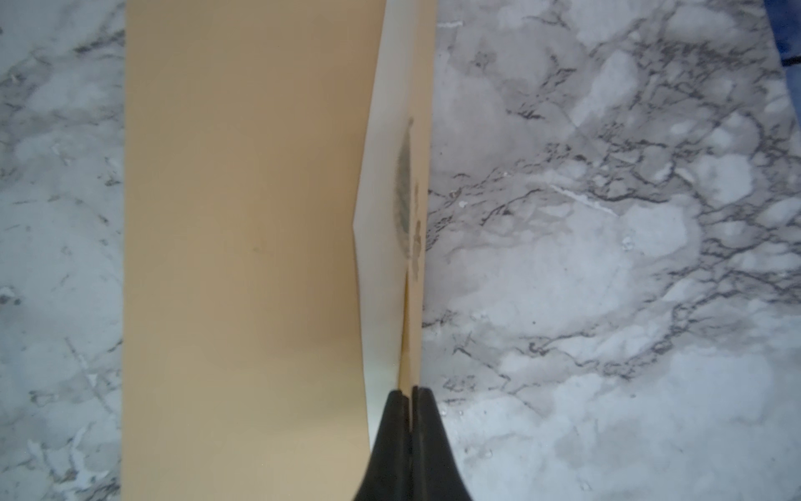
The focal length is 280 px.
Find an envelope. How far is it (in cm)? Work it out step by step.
Position in the image: (279, 96)
Edge pixels: (125, 248), (424, 252)
Size in the image = √((424 − 125)² + (252 − 248)²) = 299 px
Actual size ≈ 11.4 cm
Distance = focal length × actual size ÷ size in the image = 280 × 11.4 ÷ 299 = 10.7 cm
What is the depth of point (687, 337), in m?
0.134
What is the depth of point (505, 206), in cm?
12.3
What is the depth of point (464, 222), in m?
0.121
